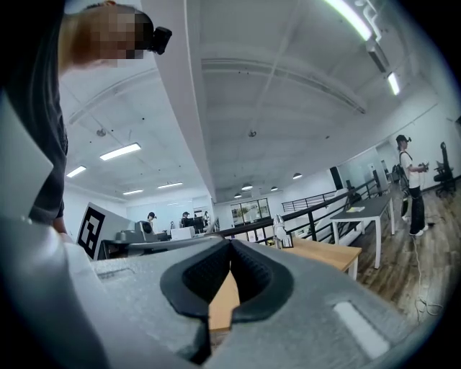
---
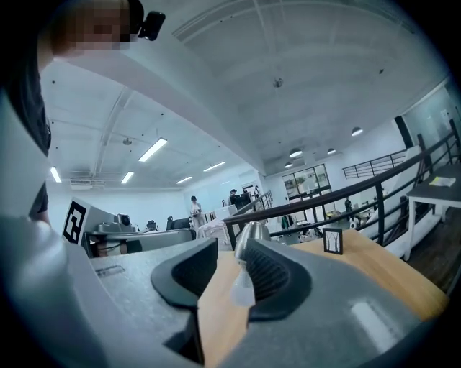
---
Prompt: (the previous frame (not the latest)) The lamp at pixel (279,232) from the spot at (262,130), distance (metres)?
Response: ~3.59 m

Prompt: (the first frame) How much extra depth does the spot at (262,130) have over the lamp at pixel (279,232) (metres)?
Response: ~2.85 m

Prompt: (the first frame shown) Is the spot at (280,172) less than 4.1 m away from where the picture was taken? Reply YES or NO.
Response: NO

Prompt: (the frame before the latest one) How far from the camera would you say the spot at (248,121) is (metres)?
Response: ~2.88 m

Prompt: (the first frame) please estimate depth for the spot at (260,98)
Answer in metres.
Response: ~2.16 m

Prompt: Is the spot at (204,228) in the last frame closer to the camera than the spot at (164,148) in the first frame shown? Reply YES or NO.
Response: YES

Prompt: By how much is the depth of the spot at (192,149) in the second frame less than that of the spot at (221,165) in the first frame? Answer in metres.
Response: 0.86 m

